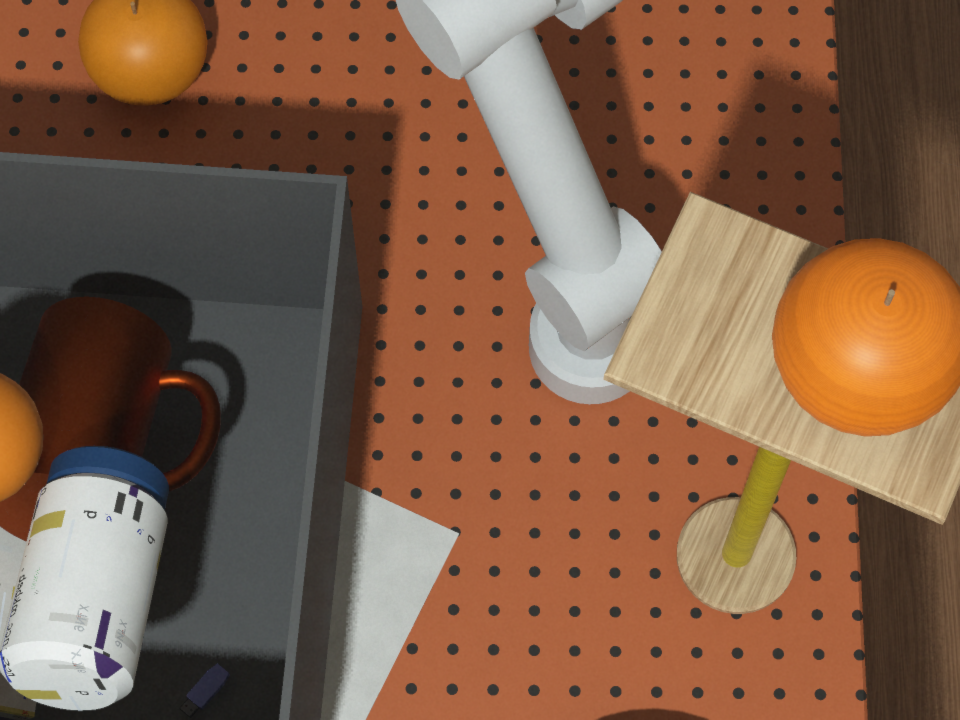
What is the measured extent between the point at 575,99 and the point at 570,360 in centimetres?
18.0

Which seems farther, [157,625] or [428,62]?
[428,62]

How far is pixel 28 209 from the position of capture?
1.191 m

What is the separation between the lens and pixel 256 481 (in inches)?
49.36

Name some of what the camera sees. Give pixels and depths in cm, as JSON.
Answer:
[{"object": "plug", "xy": [204, 690], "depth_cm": 120.7}]

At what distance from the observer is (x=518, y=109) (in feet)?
3.612

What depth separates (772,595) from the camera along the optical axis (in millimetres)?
1227

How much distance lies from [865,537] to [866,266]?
1111 mm

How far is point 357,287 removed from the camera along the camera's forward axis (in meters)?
1.249

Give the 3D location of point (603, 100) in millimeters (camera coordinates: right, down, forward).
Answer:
(72, -151, 1341)

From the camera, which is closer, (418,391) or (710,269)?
(710,269)

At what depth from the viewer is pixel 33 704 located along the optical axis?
1.177 meters

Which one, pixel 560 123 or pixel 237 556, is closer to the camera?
pixel 560 123

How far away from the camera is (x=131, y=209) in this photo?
1182 millimetres

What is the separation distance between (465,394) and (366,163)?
153 millimetres

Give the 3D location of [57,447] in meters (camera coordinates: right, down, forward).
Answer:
(-0.209, 0.043, 1.137)

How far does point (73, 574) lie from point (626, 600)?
1.060 ft

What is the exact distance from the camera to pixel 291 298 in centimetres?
127.9
